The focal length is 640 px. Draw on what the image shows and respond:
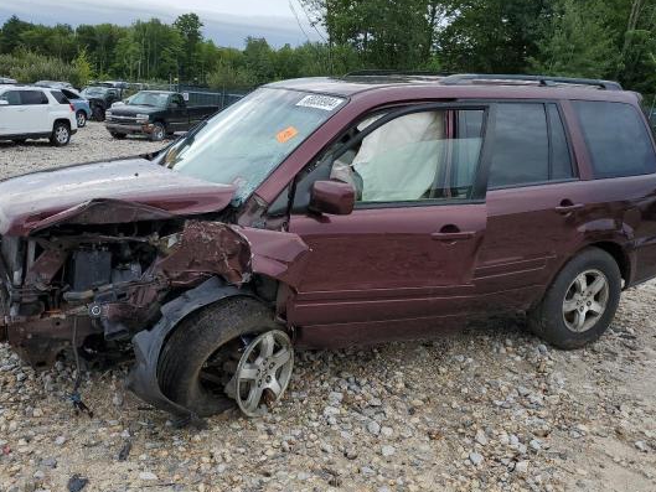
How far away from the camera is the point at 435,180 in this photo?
3911 mm

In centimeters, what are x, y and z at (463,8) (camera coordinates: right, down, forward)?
(798, -1408, 3806)

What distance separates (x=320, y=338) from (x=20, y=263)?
1.66 m

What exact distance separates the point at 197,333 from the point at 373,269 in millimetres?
1077

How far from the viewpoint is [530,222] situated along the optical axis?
424cm

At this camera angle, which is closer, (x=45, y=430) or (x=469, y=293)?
(x=45, y=430)

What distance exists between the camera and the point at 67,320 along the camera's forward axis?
3.15m

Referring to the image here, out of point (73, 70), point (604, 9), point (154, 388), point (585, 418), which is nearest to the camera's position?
point (154, 388)

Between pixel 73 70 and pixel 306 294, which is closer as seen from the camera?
pixel 306 294

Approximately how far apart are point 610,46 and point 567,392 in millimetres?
36899

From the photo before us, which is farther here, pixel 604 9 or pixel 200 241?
pixel 604 9

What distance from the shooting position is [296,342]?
12.1 ft

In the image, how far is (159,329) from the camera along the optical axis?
3196 millimetres

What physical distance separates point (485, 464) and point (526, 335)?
1845 millimetres

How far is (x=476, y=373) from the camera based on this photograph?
4432mm

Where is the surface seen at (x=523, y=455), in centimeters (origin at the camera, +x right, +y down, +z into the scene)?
(107, 114, 353)

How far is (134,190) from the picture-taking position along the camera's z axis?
3421mm

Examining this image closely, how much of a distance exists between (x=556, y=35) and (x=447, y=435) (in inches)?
1280

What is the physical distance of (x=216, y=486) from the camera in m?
3.05

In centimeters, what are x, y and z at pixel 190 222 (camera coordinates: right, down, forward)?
(-70, -12, 325)

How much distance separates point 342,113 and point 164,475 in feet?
7.03

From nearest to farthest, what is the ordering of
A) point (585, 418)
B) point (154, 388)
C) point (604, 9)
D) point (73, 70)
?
point (154, 388), point (585, 418), point (604, 9), point (73, 70)

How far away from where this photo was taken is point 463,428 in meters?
3.76
